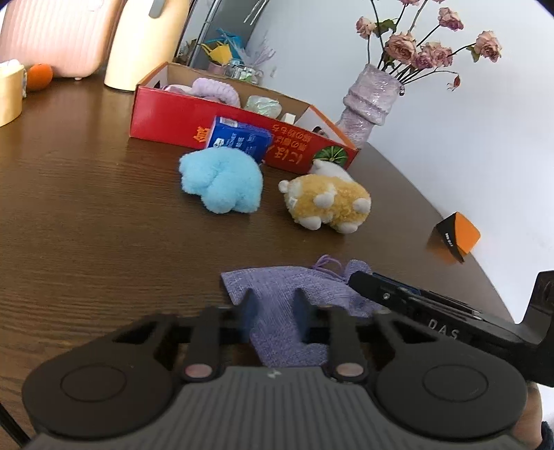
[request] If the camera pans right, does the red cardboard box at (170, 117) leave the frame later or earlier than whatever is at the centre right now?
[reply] earlier
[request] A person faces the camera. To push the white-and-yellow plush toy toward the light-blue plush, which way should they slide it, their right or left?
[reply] right
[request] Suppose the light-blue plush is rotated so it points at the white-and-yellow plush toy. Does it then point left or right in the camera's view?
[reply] right
